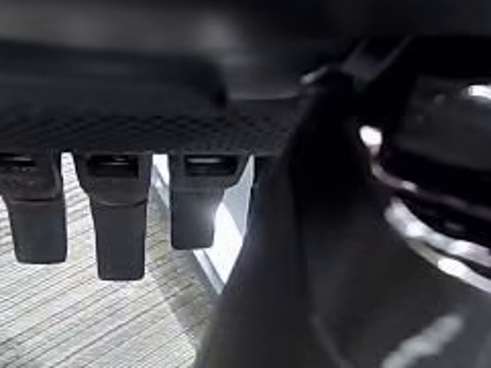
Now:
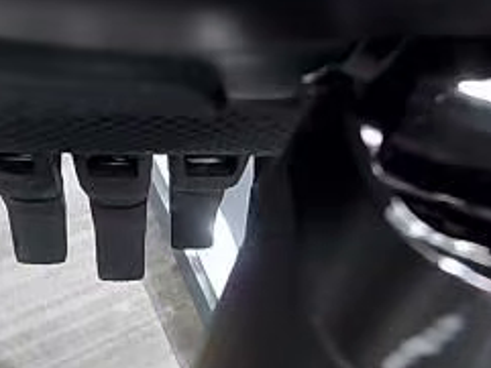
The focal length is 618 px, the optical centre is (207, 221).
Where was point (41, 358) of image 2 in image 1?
[53, 351]
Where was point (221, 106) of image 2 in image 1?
on the gripper
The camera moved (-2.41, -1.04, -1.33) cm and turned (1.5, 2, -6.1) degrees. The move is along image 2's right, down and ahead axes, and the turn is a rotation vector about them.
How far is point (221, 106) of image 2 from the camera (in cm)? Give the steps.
In image 1: it moves with the camera, so can't triangulate
Depth ≈ 7.5 cm
